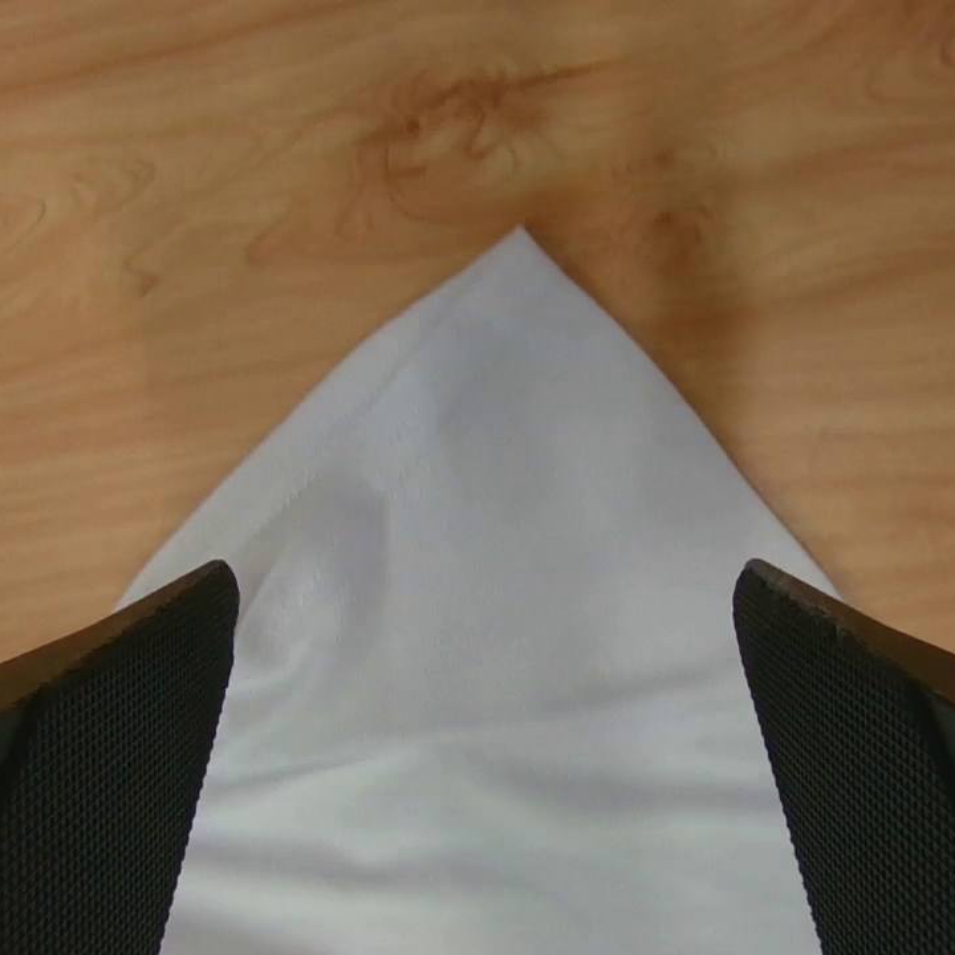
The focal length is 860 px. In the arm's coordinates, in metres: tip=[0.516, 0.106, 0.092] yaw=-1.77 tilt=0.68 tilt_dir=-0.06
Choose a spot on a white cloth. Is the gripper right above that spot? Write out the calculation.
White cloth: at (488, 791)
Going straight down, the gripper lands at: (526, 485)
Gap right in the image: about -0.011 m
Gap up in the image: about -0.090 m
Image right, in the arm's axes = (cos(yaw), sin(yaw)) = (cos(-1.77), sin(-1.77)) = (-0.198, -0.980)
Image up, in the arm's axes = (-sin(yaw), cos(yaw)) = (0.980, -0.198)
Move = gap right * image right + gap up * image up = -0.011 * (-0.198, -0.980) + (-0.090) * (0.980, -0.198) = (-0.086, 0.029) m
Target = tip + move = (0.516, 0.106) + (-0.086, 0.029) = (0.430, 0.135) m
Distance to move = sqrt((-0.086)^2 + 0.029^2) = 0.091 m
Lined up (within 0.02 m)? 0.091 >= 0.02, so no
